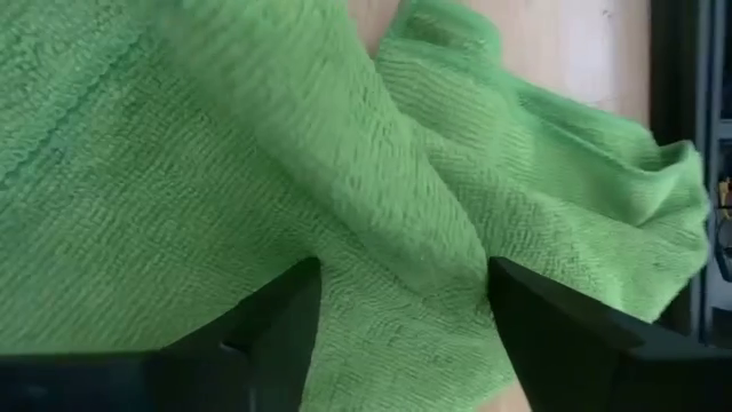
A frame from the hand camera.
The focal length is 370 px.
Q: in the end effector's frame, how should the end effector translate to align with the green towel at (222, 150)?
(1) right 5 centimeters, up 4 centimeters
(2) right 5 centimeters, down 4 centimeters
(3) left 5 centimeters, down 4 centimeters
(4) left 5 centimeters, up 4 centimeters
4
